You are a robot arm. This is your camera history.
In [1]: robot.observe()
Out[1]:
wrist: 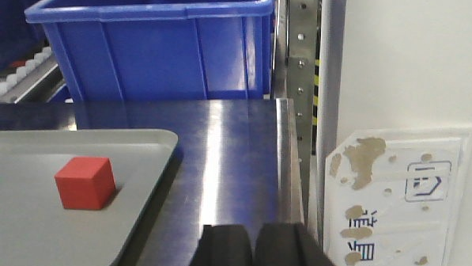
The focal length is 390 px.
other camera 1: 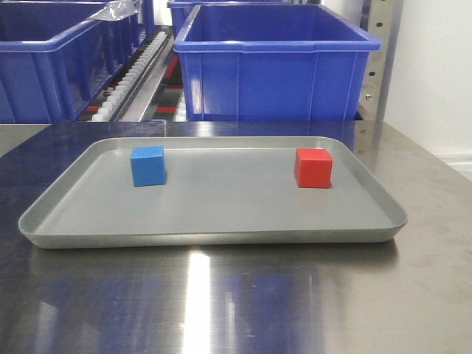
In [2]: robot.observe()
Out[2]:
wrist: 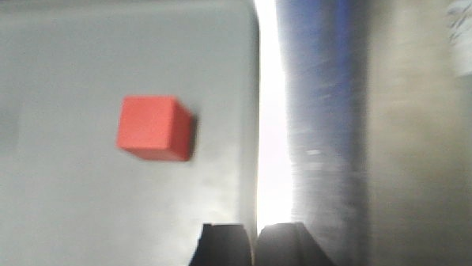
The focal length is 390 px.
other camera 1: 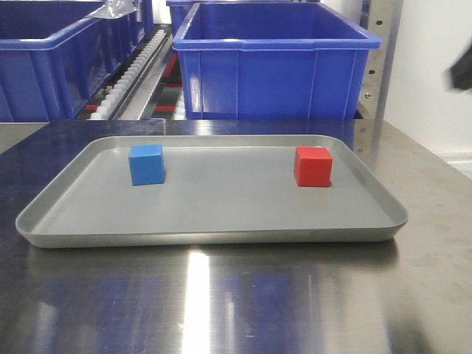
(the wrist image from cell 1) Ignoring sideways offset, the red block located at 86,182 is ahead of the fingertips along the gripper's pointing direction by 20.6 centimetres.
